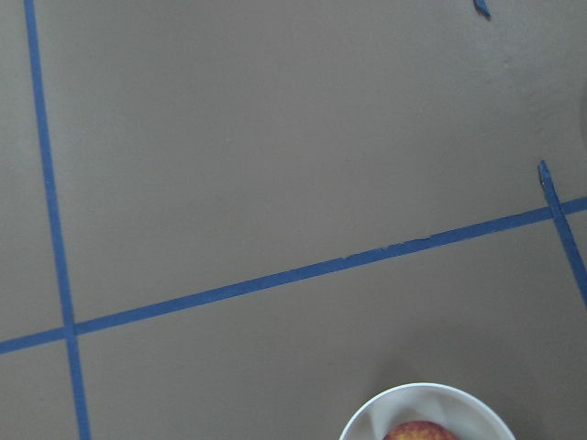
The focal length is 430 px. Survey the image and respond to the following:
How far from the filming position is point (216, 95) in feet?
1.241

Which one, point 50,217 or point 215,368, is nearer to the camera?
point 215,368

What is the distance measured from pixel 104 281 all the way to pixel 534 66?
15.78 inches

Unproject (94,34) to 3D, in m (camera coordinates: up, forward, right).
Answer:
(0.178, 0.403, -0.188)

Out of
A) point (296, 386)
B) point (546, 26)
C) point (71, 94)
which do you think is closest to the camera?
point (296, 386)

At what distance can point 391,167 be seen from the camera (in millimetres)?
350

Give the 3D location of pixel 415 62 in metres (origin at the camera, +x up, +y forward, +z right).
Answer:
(0.136, 0.362, 0.103)

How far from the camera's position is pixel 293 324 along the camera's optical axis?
337 mm

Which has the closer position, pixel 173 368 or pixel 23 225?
pixel 173 368

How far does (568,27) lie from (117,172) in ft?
1.317

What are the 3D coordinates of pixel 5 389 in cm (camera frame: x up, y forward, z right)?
(-14.0, 35.4, -24.1)

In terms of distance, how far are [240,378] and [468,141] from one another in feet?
0.864

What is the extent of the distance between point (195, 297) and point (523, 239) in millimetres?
263

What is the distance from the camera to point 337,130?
36.0 cm

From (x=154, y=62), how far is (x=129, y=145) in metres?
0.081

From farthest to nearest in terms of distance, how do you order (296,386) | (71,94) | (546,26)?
(71,94), (546,26), (296,386)

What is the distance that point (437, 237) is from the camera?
1.104 feet

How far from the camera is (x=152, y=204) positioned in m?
0.367

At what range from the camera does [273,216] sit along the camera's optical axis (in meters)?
0.354

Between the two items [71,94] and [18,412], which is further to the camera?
[71,94]

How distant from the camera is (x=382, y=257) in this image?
0.339 m

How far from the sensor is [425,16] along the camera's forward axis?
1.207ft

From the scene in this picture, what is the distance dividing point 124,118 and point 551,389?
0.411 meters
